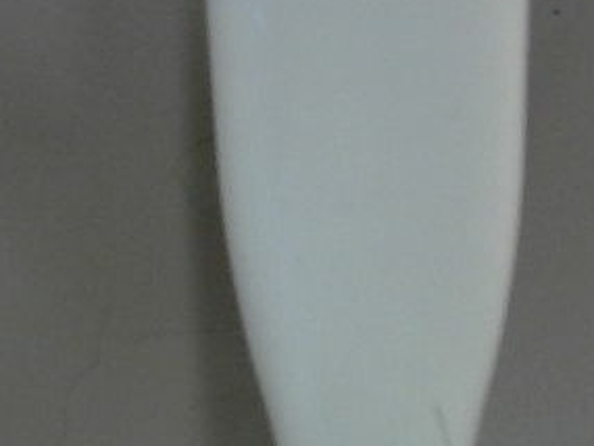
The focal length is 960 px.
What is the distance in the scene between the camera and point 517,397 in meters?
0.252

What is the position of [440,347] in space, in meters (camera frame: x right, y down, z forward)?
(0.023, 0.020, 0.153)

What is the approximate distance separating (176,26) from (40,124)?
0.042 metres

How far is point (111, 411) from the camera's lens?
0.253 meters

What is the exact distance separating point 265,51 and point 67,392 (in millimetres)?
137

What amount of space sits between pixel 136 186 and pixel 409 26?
0.114m

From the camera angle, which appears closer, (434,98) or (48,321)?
(434,98)

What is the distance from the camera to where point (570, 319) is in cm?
24.9

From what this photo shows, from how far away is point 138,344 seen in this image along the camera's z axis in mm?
250

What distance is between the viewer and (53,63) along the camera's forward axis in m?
0.240

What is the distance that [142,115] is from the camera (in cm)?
24.2

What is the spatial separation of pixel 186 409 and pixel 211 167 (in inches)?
2.53

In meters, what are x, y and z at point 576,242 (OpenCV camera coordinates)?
(0.071, 0.005, 0.246)

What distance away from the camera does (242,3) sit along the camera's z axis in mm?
151

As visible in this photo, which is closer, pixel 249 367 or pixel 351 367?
pixel 351 367

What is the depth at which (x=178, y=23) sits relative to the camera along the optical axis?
0.781 feet

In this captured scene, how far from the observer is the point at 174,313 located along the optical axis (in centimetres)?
24.9

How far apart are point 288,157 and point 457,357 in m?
0.042

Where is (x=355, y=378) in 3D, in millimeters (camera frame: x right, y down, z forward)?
(9, 24, 150)

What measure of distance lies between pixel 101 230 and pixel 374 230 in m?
0.115
